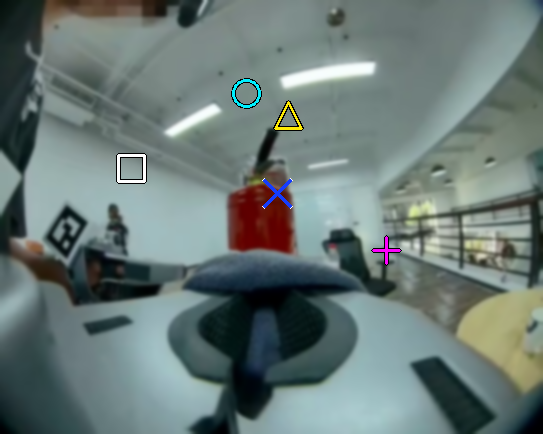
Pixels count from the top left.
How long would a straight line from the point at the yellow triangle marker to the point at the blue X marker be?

3.7 m

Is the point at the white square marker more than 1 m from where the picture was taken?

yes

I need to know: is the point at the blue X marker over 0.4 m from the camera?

no

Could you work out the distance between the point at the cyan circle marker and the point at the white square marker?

3.0 m

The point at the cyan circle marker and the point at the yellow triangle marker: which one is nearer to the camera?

the point at the cyan circle marker

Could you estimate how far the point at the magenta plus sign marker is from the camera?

4.2 m

